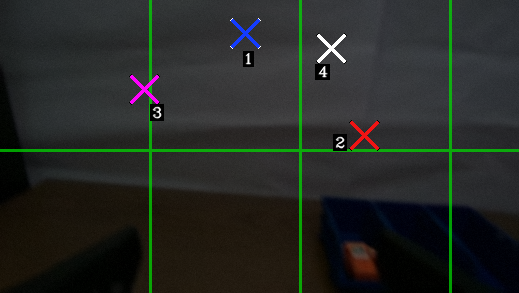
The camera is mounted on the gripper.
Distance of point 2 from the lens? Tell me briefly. I'd estimate 597 millimeters.
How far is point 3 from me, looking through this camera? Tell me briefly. 600 millimeters from the camera.
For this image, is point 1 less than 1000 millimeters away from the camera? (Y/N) Y.
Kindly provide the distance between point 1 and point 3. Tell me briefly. It comes to 262 millimeters.
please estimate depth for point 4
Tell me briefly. Approximately 549 millimeters.
